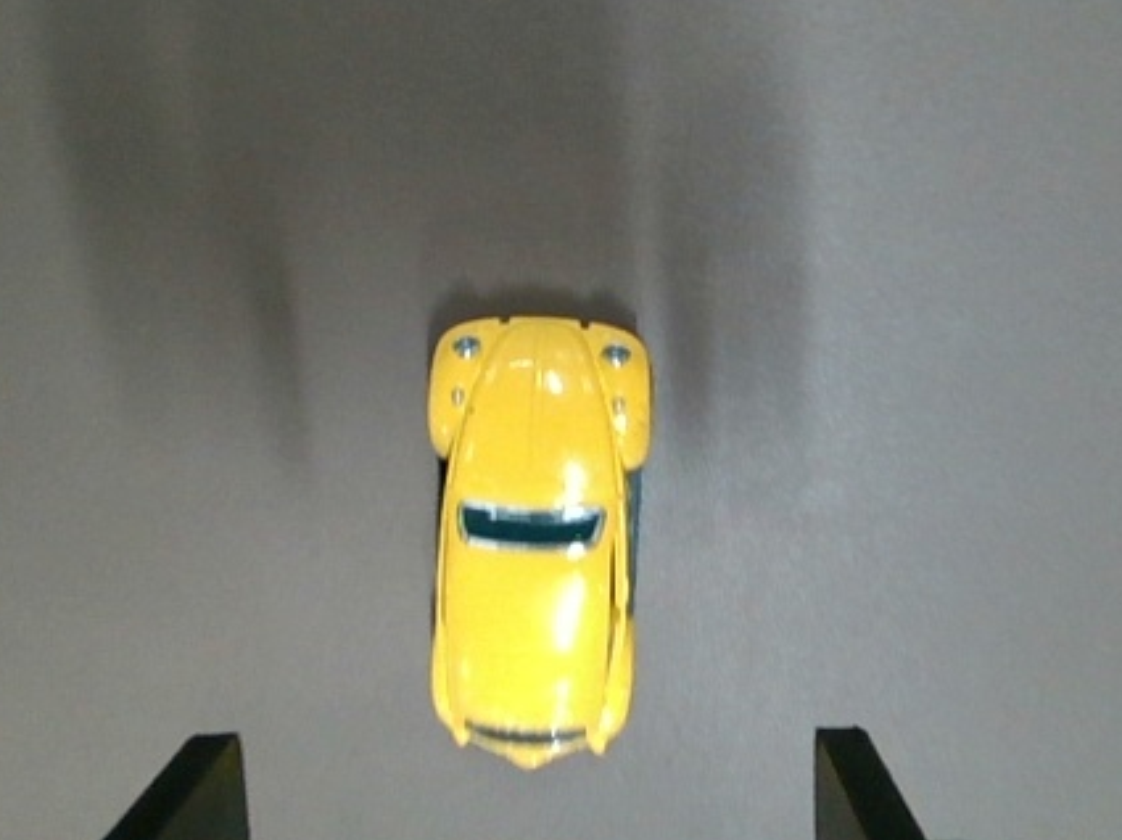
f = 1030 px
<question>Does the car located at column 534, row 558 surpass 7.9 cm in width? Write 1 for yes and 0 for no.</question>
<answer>0</answer>
